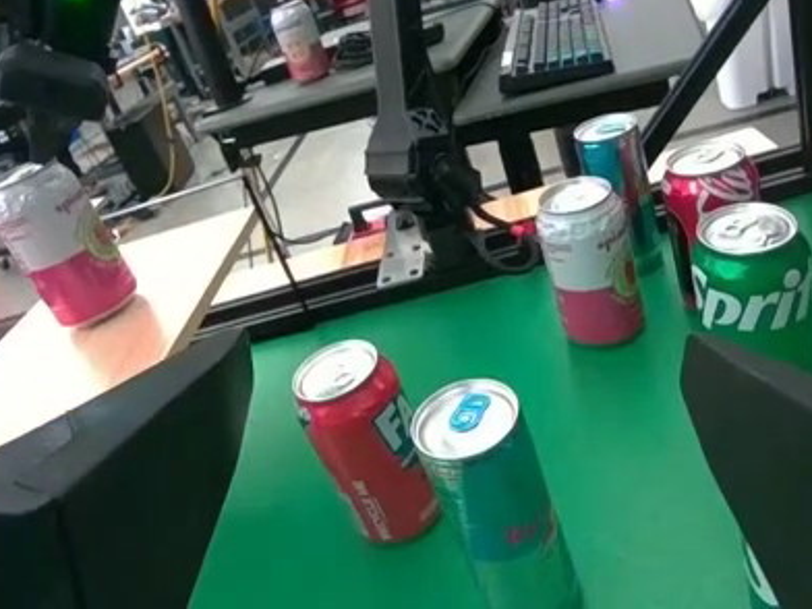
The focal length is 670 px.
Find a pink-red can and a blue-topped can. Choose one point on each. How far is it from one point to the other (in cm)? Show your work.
Pink-red can: pixel (583, 212), depth ≈ 48.2 cm
Blue-topped can: pixel (469, 429), depth ≈ 30.6 cm
Gap in the image plane ≈ 14.5 cm
Depth gap = 48.2 - 30.6 = 17.6 cm
Total distance = sqrt(gap in the image plane^2 + depth gap^2) = sqrt(14.5^2 + 17.6^2) = 22.8 cm
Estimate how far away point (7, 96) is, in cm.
38.2
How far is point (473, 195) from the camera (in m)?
0.671
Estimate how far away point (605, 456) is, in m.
0.437
